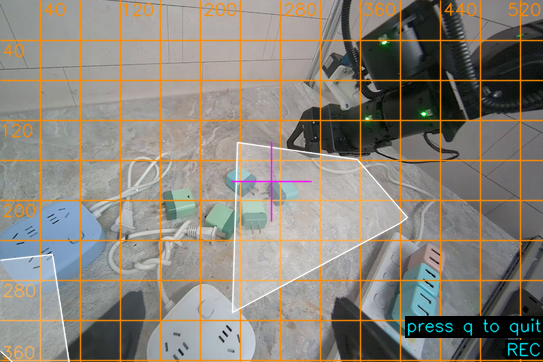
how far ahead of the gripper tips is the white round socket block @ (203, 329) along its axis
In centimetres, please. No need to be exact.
9 centimeters
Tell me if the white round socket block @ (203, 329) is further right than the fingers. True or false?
False
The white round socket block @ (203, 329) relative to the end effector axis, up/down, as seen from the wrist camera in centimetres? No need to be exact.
17 centimeters down
